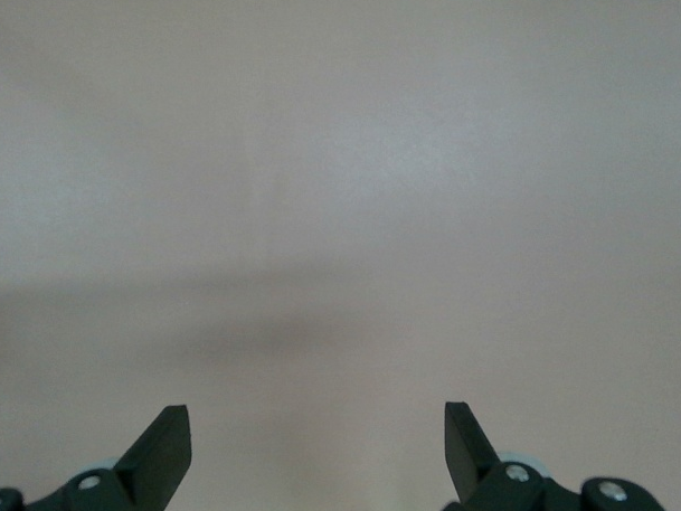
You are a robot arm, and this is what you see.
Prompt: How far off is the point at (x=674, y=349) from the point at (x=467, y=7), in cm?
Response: ~59.6 cm

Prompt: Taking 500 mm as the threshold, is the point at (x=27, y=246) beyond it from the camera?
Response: yes

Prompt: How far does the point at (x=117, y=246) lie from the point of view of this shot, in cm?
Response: I'd estimate 64.6 cm.

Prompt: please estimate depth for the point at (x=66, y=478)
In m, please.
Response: Maybe 0.690 m.

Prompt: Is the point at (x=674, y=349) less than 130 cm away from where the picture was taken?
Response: yes

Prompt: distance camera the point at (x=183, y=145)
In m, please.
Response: It's roughly 0.626 m from the lens.

